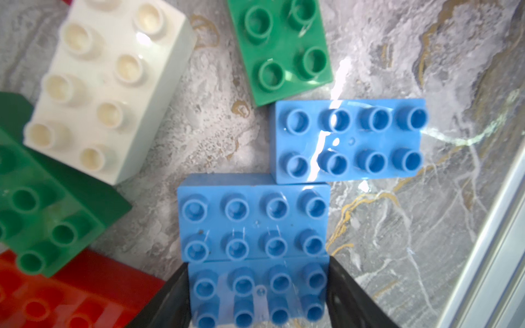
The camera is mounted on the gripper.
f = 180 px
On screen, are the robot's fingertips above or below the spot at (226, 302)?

Above

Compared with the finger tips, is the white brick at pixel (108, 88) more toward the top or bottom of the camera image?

Top

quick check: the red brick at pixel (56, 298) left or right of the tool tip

left

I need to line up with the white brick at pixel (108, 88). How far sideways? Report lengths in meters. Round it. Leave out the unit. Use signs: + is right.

-0.05

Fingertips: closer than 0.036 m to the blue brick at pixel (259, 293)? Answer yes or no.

Yes

